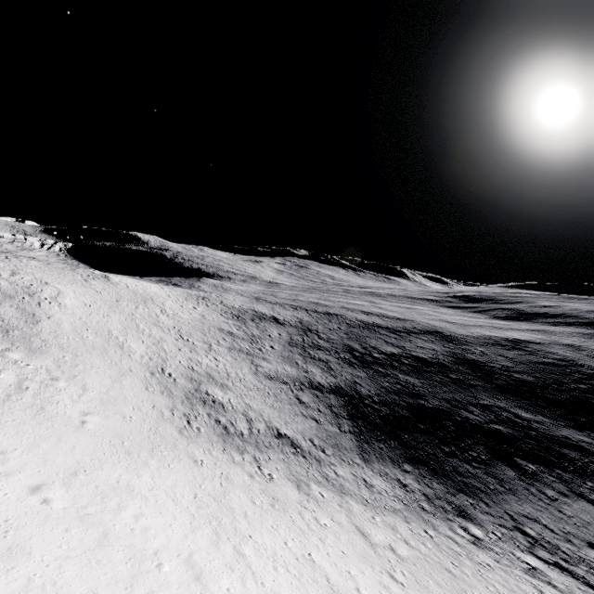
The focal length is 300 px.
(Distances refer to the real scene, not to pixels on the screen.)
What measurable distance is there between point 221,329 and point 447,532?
43.0 metres

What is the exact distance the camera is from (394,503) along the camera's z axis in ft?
85.5

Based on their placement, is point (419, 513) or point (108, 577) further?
point (419, 513)

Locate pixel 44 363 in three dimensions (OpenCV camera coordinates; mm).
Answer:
(-22021, 5778, 25859)

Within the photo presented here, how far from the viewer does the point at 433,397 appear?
44.8 metres

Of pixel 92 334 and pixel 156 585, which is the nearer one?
pixel 156 585

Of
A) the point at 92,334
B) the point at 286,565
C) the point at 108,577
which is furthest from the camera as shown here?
the point at 92,334

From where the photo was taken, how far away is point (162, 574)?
12430 millimetres

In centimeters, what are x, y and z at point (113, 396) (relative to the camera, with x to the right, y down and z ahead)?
(-1637, 891, 2652)

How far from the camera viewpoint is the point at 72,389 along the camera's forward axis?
972 inches

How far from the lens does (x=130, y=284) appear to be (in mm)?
56938

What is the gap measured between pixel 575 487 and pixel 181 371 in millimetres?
42516

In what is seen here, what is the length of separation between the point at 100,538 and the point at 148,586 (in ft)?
10.5

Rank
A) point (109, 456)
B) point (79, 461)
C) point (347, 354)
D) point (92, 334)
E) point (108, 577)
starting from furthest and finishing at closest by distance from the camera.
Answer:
point (347, 354) > point (92, 334) > point (109, 456) > point (79, 461) > point (108, 577)

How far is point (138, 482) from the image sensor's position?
18.4m

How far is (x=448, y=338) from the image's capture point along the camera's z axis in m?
73.3

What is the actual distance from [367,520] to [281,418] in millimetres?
14045

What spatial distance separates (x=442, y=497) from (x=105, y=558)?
27460mm

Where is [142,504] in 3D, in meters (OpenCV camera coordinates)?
(-8.64, 11.60, 16.61)

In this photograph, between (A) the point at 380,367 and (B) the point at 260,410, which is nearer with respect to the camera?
(B) the point at 260,410

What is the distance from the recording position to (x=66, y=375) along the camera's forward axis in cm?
2592

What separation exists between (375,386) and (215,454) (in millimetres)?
28740

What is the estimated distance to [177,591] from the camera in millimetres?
11805
